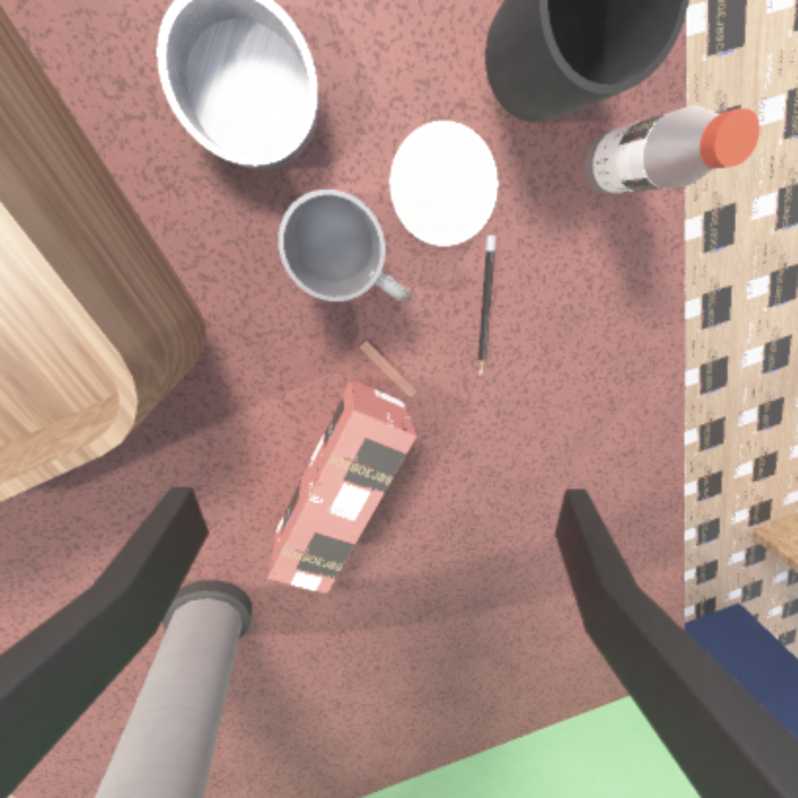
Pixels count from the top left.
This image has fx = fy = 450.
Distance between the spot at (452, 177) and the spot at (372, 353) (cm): 16.4 centimetres
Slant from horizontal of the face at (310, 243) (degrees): 1°
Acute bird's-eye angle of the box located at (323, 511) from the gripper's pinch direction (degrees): 62°
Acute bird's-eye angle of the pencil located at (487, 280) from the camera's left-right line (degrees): 90°
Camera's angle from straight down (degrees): 22°
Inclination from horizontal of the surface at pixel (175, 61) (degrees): 89°
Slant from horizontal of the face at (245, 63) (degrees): 0°
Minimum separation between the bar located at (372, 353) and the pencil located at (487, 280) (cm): 6.6 centimetres
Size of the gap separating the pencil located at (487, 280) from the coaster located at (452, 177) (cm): 0.9 centimetres
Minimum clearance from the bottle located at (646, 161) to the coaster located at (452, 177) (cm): 8.2 centimetres
